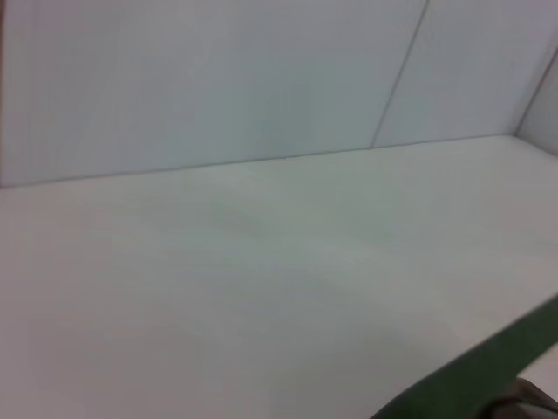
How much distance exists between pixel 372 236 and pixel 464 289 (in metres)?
0.076

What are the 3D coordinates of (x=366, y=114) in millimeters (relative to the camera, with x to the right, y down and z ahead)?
(95, -99, 540)

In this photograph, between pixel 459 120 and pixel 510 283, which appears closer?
pixel 510 283

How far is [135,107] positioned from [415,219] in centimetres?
25.1

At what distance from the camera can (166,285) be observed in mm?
298

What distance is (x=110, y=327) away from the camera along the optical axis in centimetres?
26.0

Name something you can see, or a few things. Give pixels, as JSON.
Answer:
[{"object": "case", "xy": [471, 380]}]

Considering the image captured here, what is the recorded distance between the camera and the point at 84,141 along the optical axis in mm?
352

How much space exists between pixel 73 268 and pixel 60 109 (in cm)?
10.4

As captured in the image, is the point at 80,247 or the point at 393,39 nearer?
the point at 80,247

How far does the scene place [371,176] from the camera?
0.515 metres

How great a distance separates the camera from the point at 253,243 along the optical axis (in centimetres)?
35.9

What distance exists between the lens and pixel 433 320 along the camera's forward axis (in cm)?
34.1

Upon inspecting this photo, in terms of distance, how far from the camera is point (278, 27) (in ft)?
1.325

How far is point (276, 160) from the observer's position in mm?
482

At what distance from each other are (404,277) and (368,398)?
0.127 meters

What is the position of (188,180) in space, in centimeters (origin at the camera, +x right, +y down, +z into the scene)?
(-6.5, -2.5, 40.9)

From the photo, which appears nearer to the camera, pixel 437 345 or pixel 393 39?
pixel 437 345
